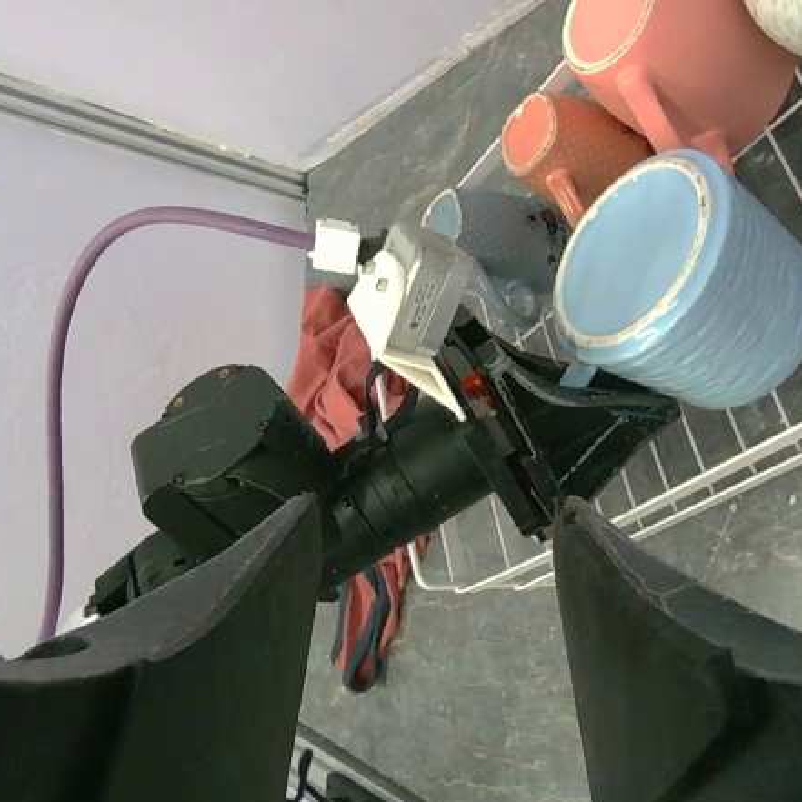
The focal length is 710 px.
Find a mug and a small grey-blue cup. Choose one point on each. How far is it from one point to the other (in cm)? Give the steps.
Mug: pixel (688, 71), depth ≈ 33.5 cm
Small grey-blue cup: pixel (688, 295), depth ≈ 27.2 cm
Gap across the image ≈ 12.2 cm
Depth gap = 33.5 - 27.2 = 6.3 cm
Straight-line distance = √(gap across the image² + depth gap²) = √(12.2² + 6.3²) = 13.7 cm
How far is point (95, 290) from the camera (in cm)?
84.8
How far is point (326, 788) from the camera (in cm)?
77.2
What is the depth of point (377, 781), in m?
0.70
